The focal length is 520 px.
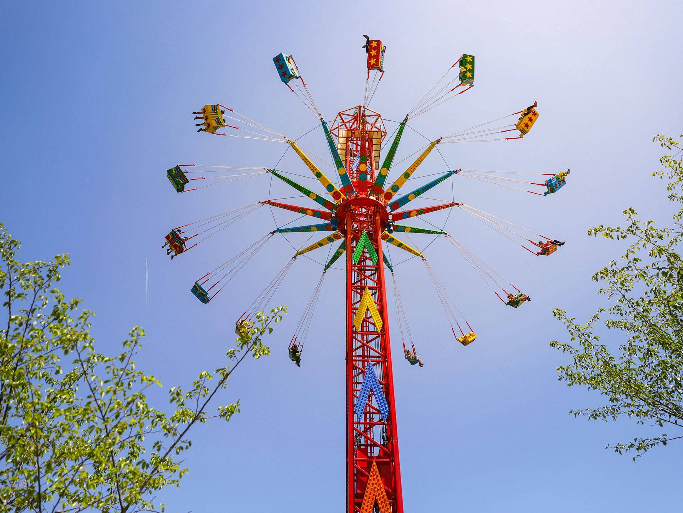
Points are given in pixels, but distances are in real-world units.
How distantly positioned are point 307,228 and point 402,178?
14.6 feet

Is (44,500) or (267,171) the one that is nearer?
(44,500)

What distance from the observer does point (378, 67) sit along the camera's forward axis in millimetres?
21502

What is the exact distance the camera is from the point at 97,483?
9.74m

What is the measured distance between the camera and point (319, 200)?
21397mm

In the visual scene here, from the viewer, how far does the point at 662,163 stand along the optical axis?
44.3 ft

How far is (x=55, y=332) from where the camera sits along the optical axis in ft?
31.0

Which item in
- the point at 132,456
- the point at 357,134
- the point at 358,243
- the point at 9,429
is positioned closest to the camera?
the point at 9,429

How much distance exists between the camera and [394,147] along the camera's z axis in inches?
817

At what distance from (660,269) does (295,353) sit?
14.6 metres

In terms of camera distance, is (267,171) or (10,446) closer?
(10,446)

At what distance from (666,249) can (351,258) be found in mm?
10896

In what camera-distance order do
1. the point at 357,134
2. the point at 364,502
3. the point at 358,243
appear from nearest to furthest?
1. the point at 364,502
2. the point at 358,243
3. the point at 357,134

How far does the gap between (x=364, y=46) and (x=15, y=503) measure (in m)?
19.4

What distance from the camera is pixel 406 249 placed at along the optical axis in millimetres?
22721

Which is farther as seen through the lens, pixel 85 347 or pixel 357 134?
pixel 357 134

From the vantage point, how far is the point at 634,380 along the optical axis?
1336cm

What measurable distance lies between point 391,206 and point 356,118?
5.56 m

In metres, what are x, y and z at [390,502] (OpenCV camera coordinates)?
(1.54, 7.69, 16.35)

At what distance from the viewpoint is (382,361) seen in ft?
61.3

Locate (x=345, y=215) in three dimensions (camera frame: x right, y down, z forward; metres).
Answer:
(0.15, -1.67, 21.33)

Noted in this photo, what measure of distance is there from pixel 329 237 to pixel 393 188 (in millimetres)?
3400

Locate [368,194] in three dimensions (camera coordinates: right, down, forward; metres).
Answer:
(1.10, -2.55, 21.42)
